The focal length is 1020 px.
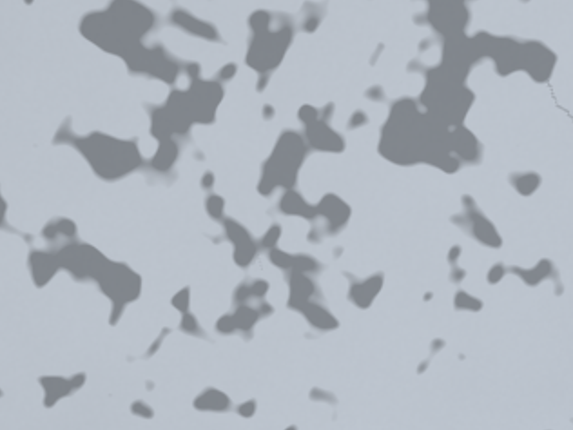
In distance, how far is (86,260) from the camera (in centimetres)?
14.2

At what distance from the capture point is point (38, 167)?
0.140 m

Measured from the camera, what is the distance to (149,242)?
5.63 inches

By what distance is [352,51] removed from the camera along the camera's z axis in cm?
14.3

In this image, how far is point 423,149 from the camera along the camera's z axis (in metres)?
0.146

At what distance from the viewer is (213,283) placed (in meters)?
0.145
